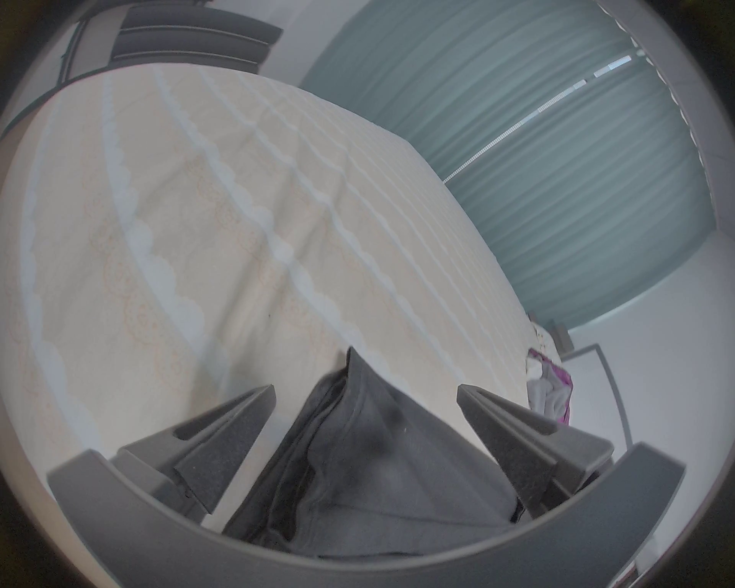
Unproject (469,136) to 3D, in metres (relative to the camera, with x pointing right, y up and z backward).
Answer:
(0.702, 1.086, -1.046)

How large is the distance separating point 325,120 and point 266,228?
1.172ft

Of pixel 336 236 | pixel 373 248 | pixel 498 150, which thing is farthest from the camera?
pixel 498 150

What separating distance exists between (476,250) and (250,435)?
0.795m

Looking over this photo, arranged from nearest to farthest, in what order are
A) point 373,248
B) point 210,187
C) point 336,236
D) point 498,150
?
point 210,187 < point 336,236 < point 373,248 < point 498,150

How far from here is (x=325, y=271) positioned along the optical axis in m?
0.152

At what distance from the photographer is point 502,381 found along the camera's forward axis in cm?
31.4

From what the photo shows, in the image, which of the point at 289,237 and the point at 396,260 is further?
the point at 396,260

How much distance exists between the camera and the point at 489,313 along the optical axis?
420 mm

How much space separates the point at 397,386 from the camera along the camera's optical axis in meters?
0.151

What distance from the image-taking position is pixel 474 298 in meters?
0.383

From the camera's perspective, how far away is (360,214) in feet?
0.727

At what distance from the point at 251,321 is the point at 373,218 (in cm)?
19.1

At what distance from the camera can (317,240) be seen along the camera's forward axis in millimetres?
158

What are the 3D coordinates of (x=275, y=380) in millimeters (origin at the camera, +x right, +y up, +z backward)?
(-50, -46, -97)

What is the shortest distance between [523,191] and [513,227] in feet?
0.899

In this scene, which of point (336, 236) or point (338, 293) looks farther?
point (336, 236)

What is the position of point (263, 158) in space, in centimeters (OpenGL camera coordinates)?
(-10.0, 13.2, -15.5)

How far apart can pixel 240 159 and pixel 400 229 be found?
0.215m

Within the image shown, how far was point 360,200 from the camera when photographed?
0.786 feet

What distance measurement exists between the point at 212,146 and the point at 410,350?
0.854 ft

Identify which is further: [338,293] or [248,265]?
[338,293]

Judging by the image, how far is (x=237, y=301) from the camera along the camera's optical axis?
99 millimetres
